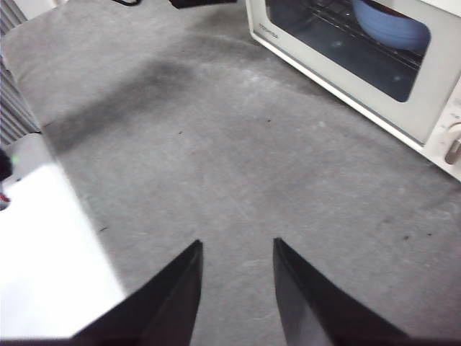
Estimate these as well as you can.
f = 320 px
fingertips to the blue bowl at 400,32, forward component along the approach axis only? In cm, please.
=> Around 20.7 centimetres forward.
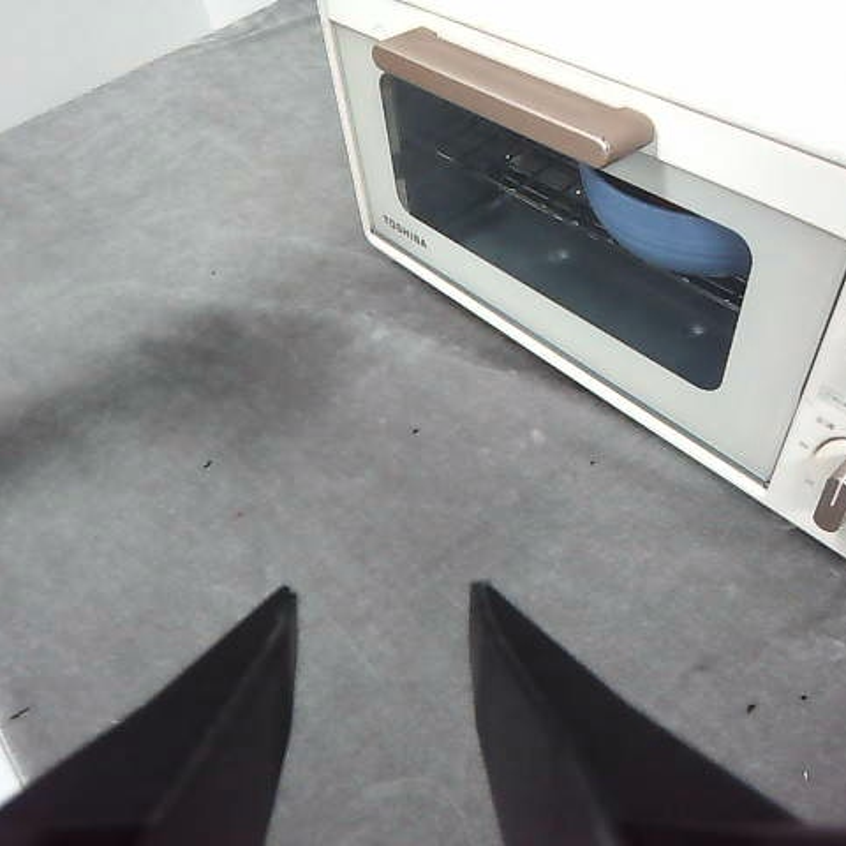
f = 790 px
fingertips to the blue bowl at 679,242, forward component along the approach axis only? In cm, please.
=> Around 22.8 centimetres forward.
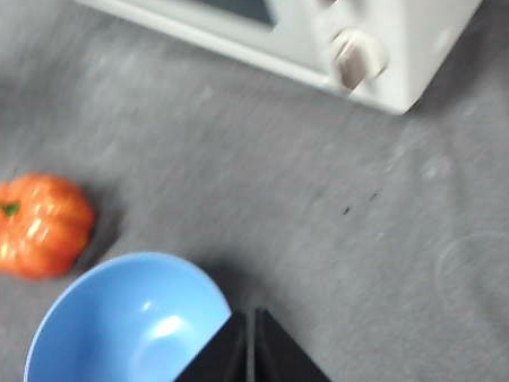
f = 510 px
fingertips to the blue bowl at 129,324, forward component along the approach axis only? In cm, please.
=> Around 20.1 centimetres forward.
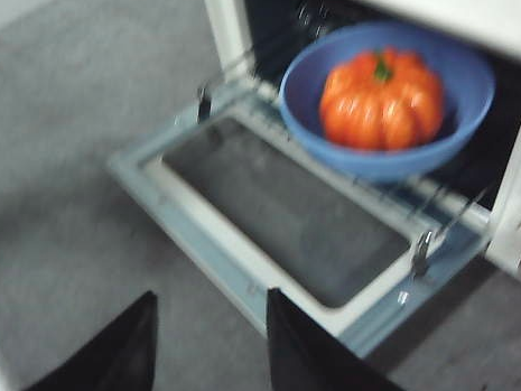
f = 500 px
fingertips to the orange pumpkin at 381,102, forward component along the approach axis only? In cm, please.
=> Around 21.8 centimetres forward.
